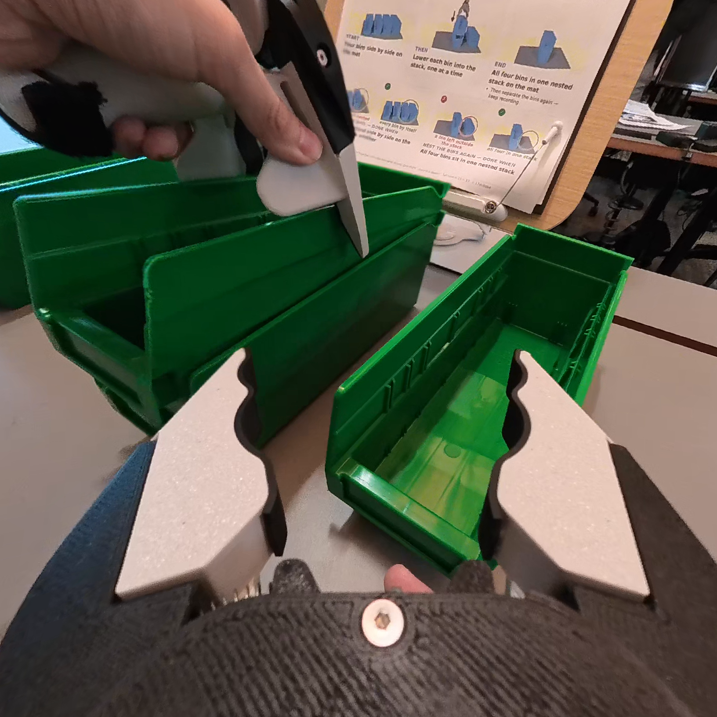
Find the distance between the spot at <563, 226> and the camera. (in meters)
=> Depth: 2.401 meters.
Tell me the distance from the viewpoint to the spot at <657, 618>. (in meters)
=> Somewhere near 0.049 meters.
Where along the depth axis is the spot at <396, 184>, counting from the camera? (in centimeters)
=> The spot at <396, 184> sits about 33.7 centimeters away.
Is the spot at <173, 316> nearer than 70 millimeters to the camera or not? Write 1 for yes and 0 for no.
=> 0
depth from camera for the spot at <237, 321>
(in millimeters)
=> Looks like 182 millimeters.
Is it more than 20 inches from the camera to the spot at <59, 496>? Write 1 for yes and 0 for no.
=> 0
